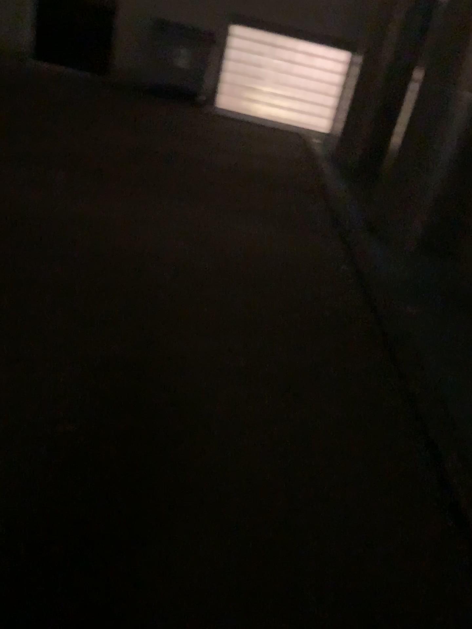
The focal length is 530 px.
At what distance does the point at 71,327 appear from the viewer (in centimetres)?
267

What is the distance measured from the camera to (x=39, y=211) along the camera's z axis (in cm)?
399

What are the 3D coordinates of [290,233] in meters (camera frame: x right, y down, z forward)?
(0.48, -0.64, 4.58)

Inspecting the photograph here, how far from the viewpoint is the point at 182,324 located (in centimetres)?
289

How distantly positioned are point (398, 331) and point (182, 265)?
1477 mm

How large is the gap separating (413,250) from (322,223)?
0.87 m

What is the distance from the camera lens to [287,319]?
3156 millimetres

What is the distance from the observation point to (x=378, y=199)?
194 inches

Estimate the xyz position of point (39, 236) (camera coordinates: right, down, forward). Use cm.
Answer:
(-133, -49, 360)

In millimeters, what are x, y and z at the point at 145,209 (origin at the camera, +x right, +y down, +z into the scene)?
(-764, -838, 4473)

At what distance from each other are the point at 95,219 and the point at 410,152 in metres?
2.71

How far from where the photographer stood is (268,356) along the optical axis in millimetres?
2754

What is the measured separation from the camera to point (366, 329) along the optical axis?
319 centimetres

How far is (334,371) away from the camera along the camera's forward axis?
2732mm

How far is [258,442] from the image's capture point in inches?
84.5
